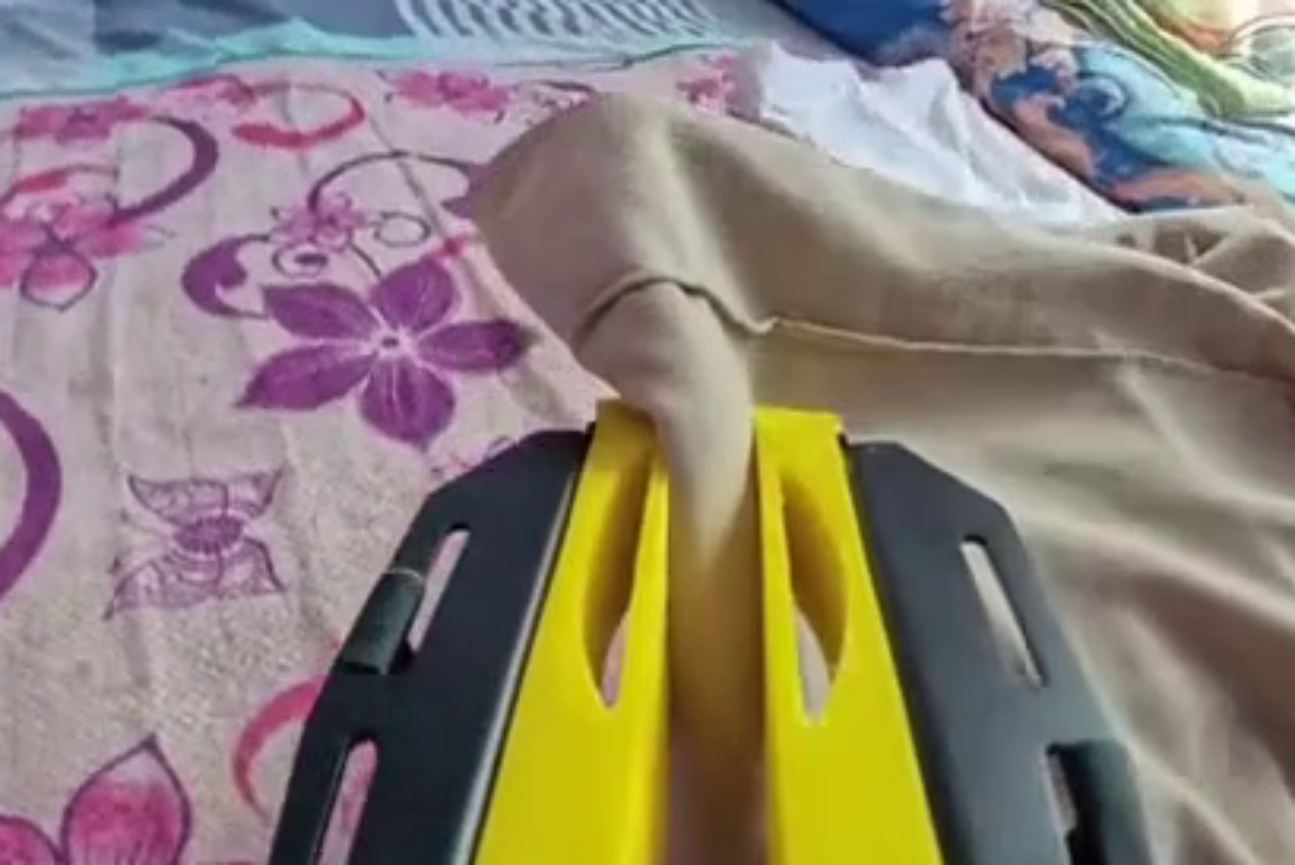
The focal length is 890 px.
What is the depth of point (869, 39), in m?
1.674
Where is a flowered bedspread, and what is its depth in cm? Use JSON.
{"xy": [20, 800], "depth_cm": 33.5}
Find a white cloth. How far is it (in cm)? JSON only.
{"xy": [897, 121], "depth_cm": 123.5}
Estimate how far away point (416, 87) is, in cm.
113.2
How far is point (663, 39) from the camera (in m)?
1.557
